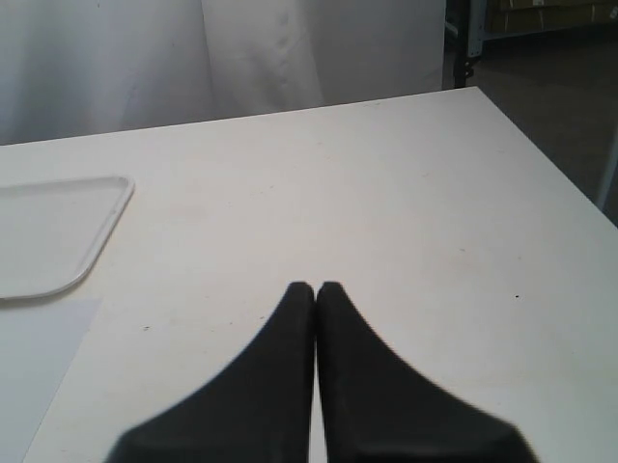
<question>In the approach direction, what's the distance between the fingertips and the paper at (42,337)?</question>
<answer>It's 20.9 centimetres.</answer>
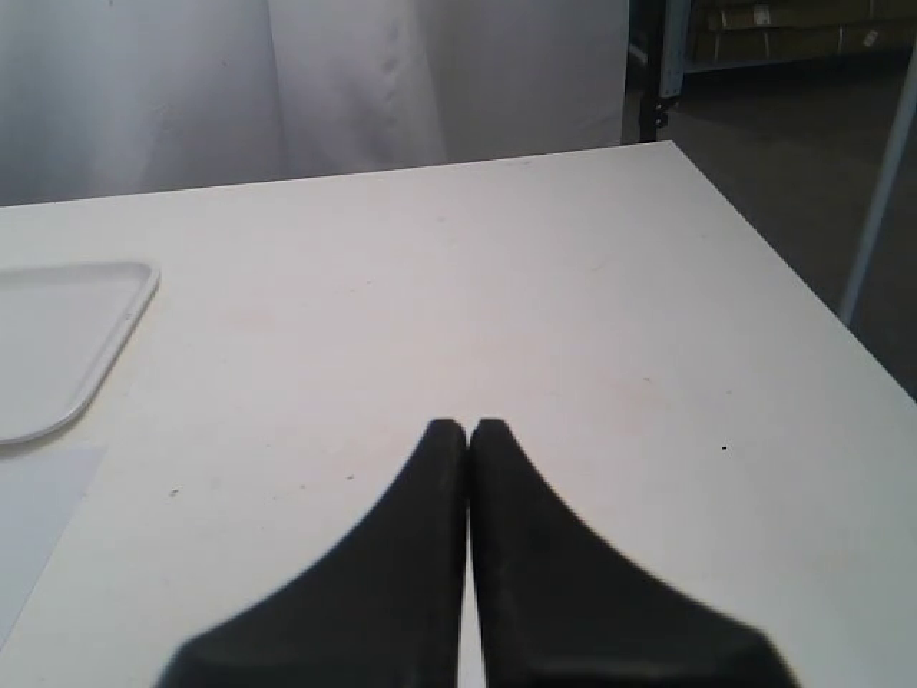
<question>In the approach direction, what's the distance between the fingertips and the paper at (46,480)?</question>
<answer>It's 21.5 centimetres.</answer>
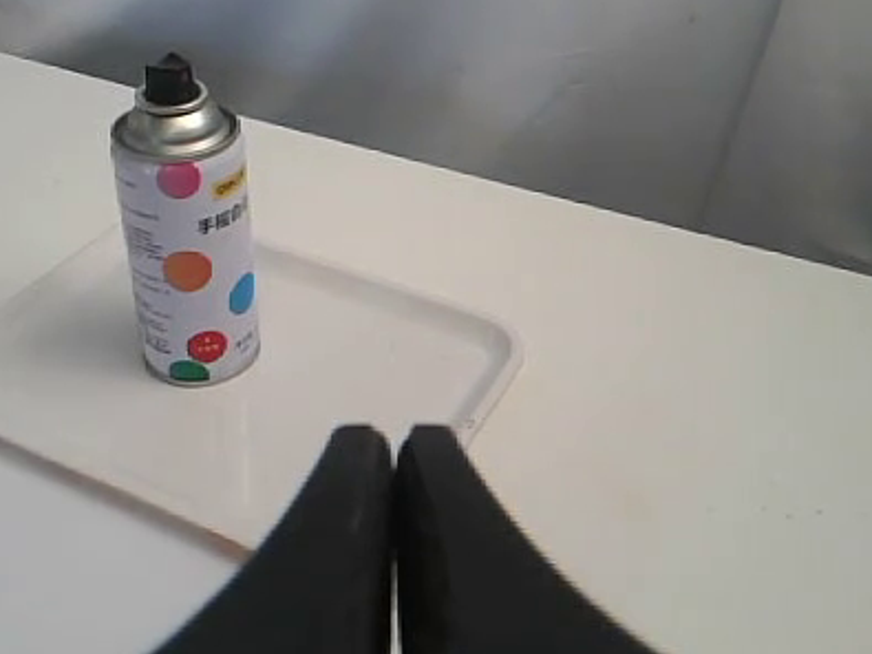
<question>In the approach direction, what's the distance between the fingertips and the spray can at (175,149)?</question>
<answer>It's 34.7 centimetres.</answer>
